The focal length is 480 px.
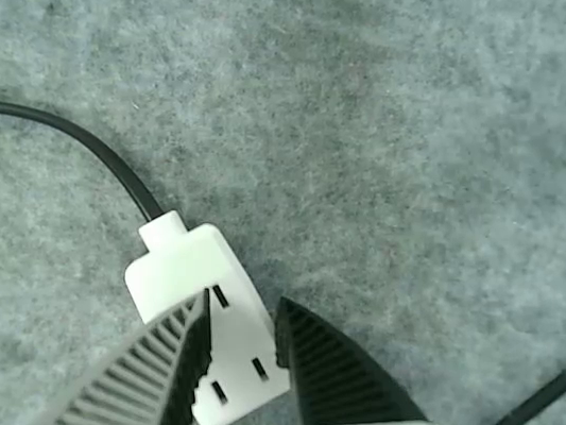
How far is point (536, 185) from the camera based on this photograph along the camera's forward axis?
16.0 cm

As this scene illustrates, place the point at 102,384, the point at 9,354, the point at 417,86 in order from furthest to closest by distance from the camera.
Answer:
the point at 417,86 > the point at 9,354 > the point at 102,384

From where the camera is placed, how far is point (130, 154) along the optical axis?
0.135m

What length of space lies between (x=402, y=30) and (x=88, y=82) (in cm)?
9.5

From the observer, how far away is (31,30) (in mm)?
130

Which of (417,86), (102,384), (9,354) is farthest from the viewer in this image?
(417,86)

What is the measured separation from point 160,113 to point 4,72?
4.3cm

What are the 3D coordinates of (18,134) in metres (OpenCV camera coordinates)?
(-0.072, -0.021, 0.129)

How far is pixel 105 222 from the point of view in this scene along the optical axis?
0.439 ft

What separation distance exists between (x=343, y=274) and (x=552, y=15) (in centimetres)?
10.8

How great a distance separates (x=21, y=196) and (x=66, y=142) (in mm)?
19

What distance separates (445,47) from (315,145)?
0.052 metres

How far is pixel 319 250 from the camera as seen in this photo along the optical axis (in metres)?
0.146

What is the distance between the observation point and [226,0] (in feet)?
0.460

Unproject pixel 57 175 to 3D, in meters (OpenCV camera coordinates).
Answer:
(-0.062, -0.010, 0.131)

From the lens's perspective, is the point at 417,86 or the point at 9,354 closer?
the point at 9,354

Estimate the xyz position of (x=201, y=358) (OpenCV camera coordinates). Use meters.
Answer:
(-0.019, 0.034, 0.111)

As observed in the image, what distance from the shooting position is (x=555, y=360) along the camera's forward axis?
162 mm

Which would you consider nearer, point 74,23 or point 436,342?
point 74,23

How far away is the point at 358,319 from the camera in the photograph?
14.9cm

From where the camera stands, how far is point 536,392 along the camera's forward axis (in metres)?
0.161

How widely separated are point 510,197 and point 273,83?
8.4cm
